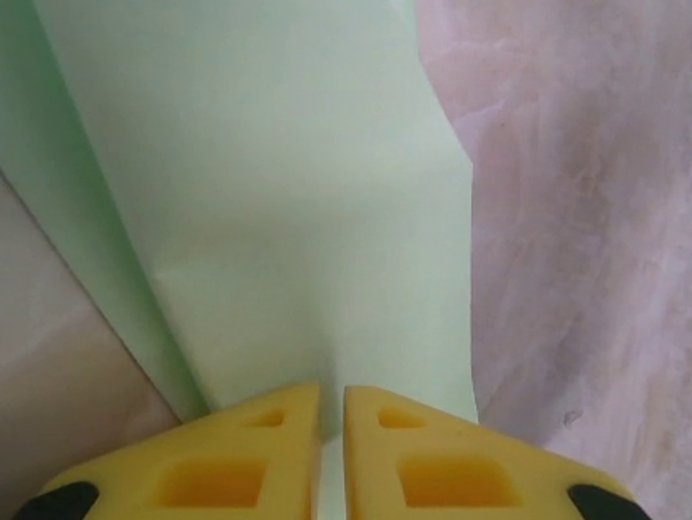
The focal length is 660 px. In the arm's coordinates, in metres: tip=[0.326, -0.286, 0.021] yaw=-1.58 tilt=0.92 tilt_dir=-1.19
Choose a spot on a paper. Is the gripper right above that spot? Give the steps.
Paper: at (224, 4)
Where the gripper would land: (291, 398)
Error right in the image ≈ -0.015 m
Error up in the image ≈ 0.057 m
Image right, in the arm's axes = (cos(yaw), sin(yaw)) = (cos(-1.58), sin(-1.58)) = (-0.009, -1.000)
Image up, in the arm's axes = (-sin(yaw), cos(yaw)) = (1.000, -0.009)
Move = error right × image right + error up × image up = -0.015 × (-0.009, -1.000) + 0.057 × (1.000, -0.009) = (0.057, 0.014) m
New position = tip + move = (0.326, -0.286) + (0.057, 0.014) = (0.383, -0.272) m
Distance to move = √(0.057² + 0.014²) = 0.059 m
Lined up (within 0.02 m)? 0.059 ≥ 0.02, so no
